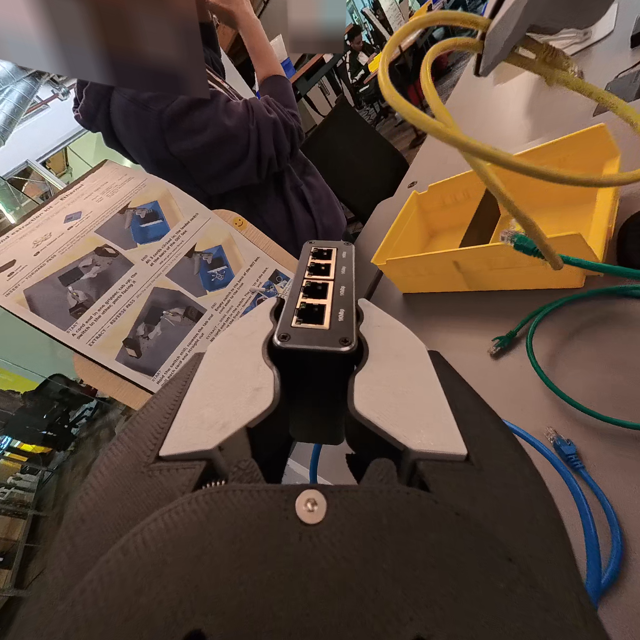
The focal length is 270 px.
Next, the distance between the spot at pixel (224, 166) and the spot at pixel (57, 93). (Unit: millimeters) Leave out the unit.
4024
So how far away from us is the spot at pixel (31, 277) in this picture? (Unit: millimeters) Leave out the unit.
360
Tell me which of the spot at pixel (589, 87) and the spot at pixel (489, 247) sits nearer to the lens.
spot at pixel (589, 87)
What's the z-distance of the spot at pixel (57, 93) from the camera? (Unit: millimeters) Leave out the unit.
2823
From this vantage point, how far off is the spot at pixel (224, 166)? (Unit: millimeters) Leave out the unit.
525
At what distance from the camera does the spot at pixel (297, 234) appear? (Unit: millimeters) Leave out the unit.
674
